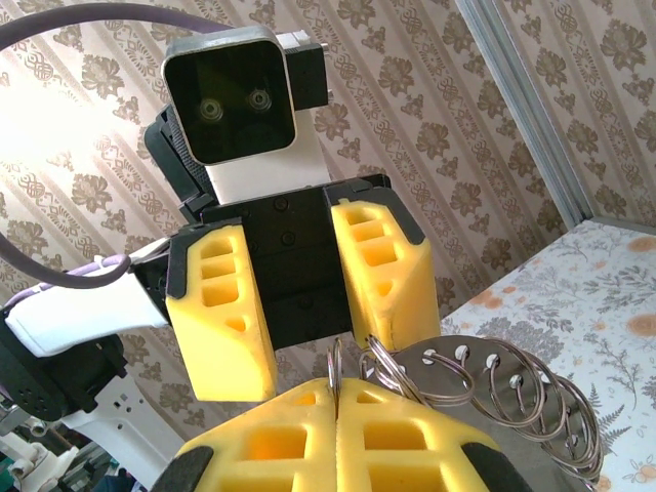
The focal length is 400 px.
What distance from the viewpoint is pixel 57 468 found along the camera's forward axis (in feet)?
3.826

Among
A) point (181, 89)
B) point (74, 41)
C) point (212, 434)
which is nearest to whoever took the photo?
point (212, 434)

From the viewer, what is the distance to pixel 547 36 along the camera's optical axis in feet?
2.054

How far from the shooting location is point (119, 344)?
447 millimetres

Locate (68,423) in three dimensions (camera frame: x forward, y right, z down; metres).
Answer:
(0.406, -0.270, 0.183)

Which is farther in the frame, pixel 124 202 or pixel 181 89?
pixel 124 202

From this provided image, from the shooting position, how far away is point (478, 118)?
760mm

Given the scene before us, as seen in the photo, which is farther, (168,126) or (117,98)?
(117,98)

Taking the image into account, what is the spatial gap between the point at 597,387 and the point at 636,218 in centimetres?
38.7

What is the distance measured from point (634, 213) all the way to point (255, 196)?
0.767 m

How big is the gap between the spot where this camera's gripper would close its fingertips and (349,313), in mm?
90

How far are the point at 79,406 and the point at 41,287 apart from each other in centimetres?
12.9

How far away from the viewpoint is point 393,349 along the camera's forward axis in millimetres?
104

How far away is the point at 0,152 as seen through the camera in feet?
2.164

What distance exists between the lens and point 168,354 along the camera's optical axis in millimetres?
785

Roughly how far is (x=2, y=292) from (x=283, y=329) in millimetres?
749

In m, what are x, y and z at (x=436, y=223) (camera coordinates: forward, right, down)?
(0.798, 0.209, -0.043)

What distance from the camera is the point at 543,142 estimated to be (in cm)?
76.5

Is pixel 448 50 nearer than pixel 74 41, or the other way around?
pixel 74 41

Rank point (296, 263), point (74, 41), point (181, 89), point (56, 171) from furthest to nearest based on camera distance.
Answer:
point (56, 171), point (74, 41), point (296, 263), point (181, 89)

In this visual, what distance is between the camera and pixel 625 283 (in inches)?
22.88

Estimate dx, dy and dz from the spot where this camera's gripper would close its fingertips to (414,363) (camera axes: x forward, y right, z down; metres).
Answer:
(0.015, 0.022, -0.004)

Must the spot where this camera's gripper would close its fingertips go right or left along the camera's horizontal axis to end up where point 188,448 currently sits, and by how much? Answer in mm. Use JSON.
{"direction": "left", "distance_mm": 24}

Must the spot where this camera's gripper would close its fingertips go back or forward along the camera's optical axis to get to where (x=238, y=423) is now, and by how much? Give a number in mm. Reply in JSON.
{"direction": "back", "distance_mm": 23}

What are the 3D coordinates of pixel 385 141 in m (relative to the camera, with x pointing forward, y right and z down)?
(0.748, 0.103, -0.194)

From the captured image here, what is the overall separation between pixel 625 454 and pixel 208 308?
47.8 cm

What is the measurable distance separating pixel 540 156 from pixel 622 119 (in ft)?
0.598
